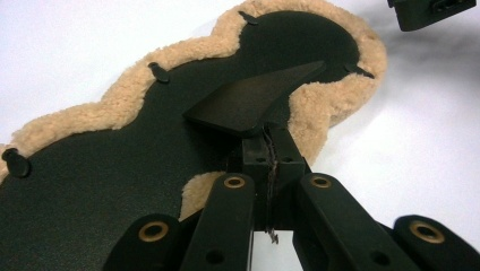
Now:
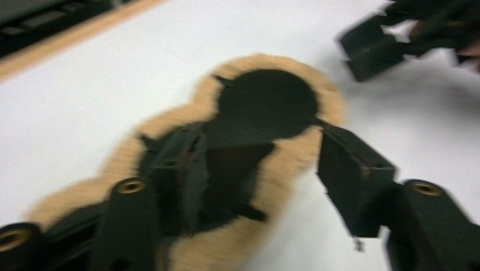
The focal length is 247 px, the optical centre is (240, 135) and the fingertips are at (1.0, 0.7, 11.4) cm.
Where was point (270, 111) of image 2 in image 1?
[300, 53]
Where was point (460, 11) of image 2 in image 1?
out of view
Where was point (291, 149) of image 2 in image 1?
[327, 94]
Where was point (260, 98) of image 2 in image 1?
[290, 39]
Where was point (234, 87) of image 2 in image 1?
[259, 25]
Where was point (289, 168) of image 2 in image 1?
[324, 113]
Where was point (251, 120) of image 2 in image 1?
[279, 60]
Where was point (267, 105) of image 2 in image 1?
[298, 47]
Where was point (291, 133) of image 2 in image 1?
[326, 78]
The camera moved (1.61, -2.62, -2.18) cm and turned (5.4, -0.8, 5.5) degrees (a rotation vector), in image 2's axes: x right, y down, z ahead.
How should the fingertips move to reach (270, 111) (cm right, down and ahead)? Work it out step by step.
In image 1: (300, 53)
Lens distortion: small
Without the rotation = (300, 53) rotated by (-5.4, 0.8, -5.5) degrees = (295, 73)
Shift in y = 73 - 111 = -38 px
Pixels from centre = 73 - 135 = -62 px
Depth = (focal length × move down - pixels from centre × move ahead) / shift = (247 × (-2.62) - (-62) × (-2.18)) / (-38) = (-647.14 - 135.16) / (-38) = -782.3 / (-38) = 20.6 cm
Right of the camera = (x - centre x) × depth / focal length = (270 - 240) × 20.6 / 247 = 2.5 cm
Down from the camera = (y - centre y) × depth / focal length = (111 - 135) × 20.6 / 247 = -2.0 cm
From the fingertips = (right, down, depth) - fingertips = (2.5, -2.0, 20.6) - (1.0, 0.7, 11.4) = (1.5, -2.7, 9.2) cm
Between the fingers? no
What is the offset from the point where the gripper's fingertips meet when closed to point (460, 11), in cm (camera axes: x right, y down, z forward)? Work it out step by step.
In image 1: out of view, so can't triangulate
Estimated depth ≈ 17.0 cm
Right of the camera ≈ 15.3 cm
Down from the camera ≈ -8.6 cm
From the fingertips = (right, down, depth) - fingertips = (15.3, -8.6, 17.0) - (1.0, 0.7, 11.4) = (14.3, -9.3, 5.6) cm
Between the fingers? no
